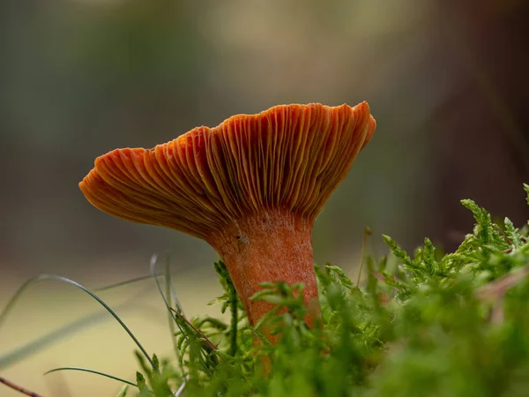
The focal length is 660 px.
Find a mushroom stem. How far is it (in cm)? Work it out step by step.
Position in the image: (268, 258)
Edges: (240, 220), (316, 318)
Span in the image = √((316 − 240)² + (318 − 220)²) = 124 px
Real span ≈ 2.8 cm
Distance = focal length × real span ÷ span in the image = 660 × 2.8 ÷ 124 = 14.9 cm
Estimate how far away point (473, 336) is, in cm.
9.1
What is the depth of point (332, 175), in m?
0.163
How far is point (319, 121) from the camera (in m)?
0.141
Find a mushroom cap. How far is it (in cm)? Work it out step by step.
Position in the image: (233, 168)
Edges: (90, 200), (370, 137)
Span in the image = √((370 − 90)² + (200 − 137)²) = 287 px
Real span ≈ 6.5 cm
Distance = focal length × real span ÷ span in the image = 660 × 6.5 ÷ 287 = 14.9 cm
